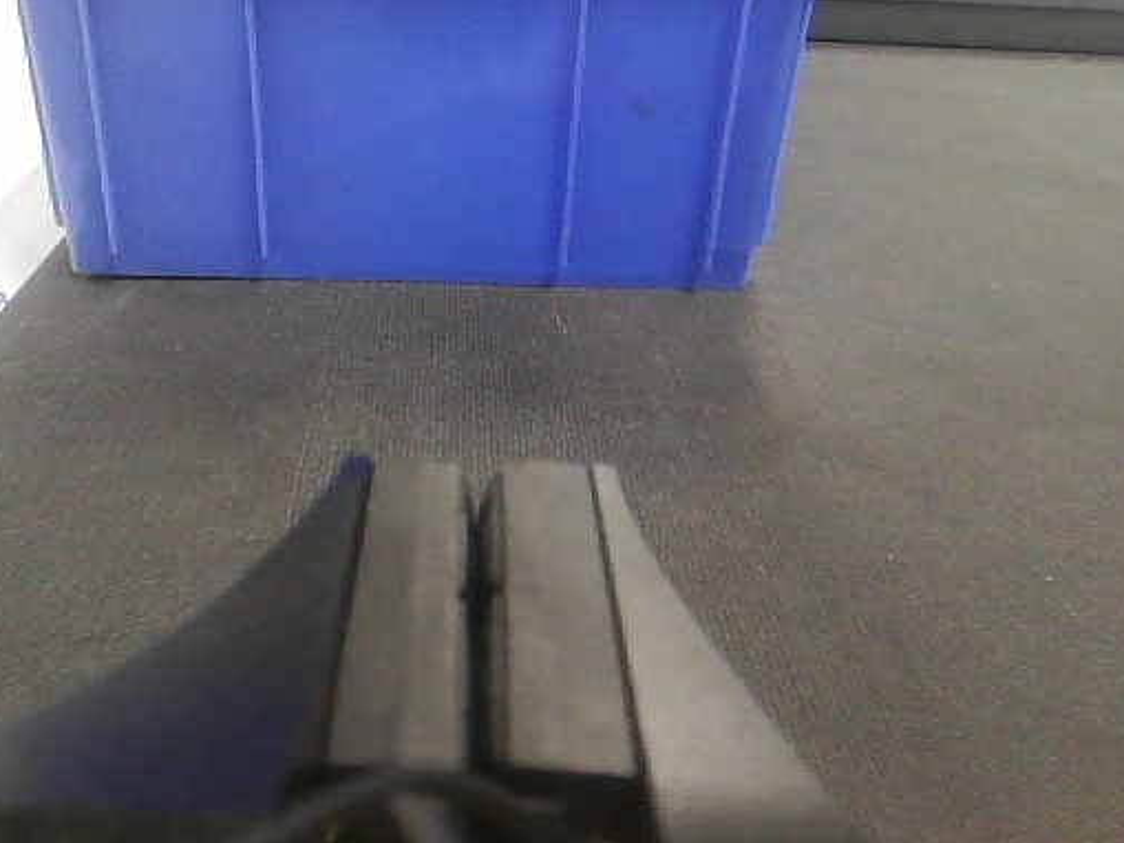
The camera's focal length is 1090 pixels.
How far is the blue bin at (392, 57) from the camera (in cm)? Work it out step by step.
Physical size ≈ 32.1 cm
Endpoints: (26, 50), (801, 65)
Size in the image = √((801 − 26)² + (65 − 50)²) = 775 px
Depth = focal length × physical size ÷ size in the image = 1090 × 32.1 ÷ 775 = 45.1 cm
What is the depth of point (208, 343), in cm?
44.7
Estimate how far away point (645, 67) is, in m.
0.46
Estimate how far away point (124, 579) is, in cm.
31.6
